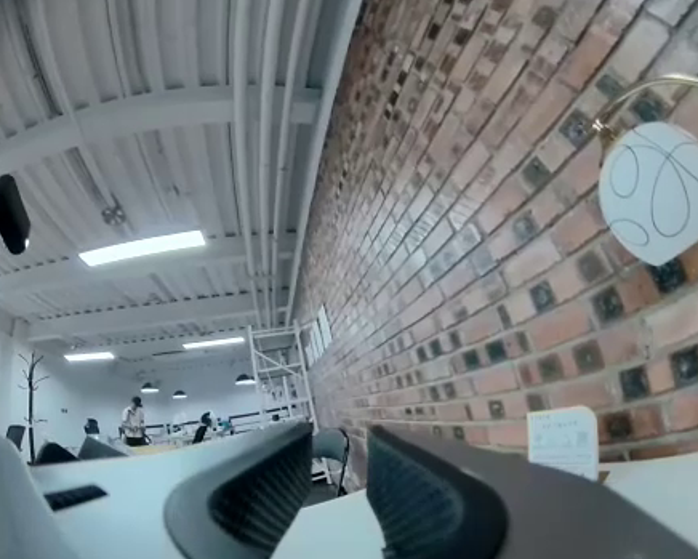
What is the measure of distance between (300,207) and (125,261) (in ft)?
7.580

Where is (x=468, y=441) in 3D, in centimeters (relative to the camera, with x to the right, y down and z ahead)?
(32.0, 41.8, 52.2)

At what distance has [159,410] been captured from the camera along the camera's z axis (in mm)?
3772

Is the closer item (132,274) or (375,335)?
(375,335)

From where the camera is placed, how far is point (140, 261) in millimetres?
2450

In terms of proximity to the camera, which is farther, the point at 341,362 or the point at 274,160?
the point at 274,160

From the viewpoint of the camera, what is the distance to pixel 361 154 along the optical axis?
39.12 inches

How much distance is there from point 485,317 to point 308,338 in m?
2.287

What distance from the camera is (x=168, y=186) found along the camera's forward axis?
1.959 meters

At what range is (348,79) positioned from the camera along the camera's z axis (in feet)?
3.339

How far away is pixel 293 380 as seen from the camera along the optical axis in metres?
3.081

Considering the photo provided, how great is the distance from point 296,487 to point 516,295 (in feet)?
1.602

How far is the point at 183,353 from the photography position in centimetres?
436.3

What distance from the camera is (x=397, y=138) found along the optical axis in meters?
0.734

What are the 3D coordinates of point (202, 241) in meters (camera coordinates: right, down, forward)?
(-1.281, -0.357, 1.928)

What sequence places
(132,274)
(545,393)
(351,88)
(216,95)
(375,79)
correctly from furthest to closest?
(132,274) > (216,95) > (351,88) > (375,79) > (545,393)

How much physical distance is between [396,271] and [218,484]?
0.811 meters

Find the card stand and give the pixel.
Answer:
(564, 441)
